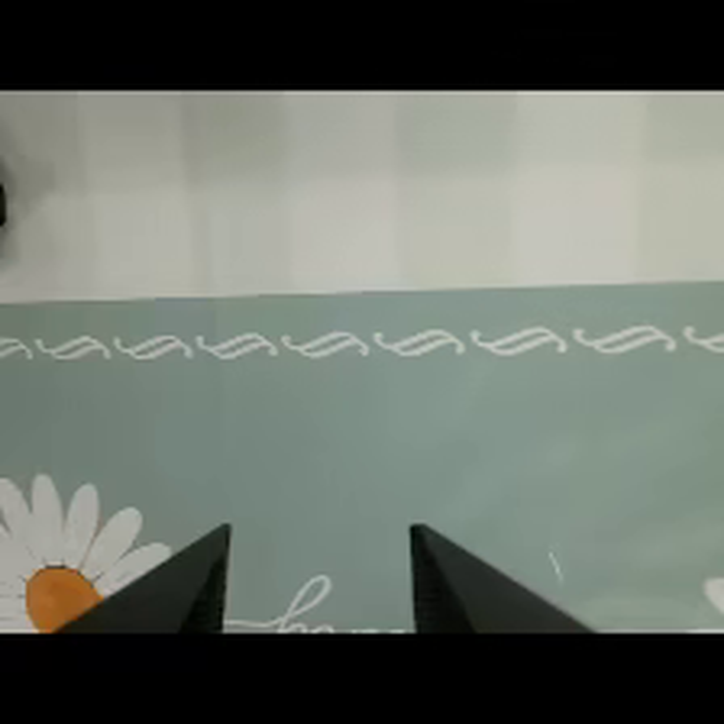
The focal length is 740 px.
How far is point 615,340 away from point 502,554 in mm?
90

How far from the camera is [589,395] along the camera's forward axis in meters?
0.264

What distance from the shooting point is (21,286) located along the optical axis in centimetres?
31.1

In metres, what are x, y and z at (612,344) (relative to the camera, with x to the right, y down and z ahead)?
(0.104, -0.020, 0.258)

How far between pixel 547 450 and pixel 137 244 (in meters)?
0.177

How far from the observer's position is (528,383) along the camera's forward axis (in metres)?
0.268

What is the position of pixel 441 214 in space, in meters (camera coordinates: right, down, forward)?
(0.045, -0.067, 0.263)

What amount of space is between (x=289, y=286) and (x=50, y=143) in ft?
0.364

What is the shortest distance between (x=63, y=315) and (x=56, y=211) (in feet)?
0.137

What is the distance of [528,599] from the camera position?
145 millimetres

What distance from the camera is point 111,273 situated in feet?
0.984

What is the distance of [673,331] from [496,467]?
7.7 cm

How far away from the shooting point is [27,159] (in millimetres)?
296

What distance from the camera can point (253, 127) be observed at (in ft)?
0.893

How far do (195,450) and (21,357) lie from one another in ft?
0.284

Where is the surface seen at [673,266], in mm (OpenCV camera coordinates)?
(120, -46, 248)

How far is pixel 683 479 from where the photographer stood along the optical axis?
261mm

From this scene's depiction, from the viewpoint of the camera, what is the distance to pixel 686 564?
0.877ft
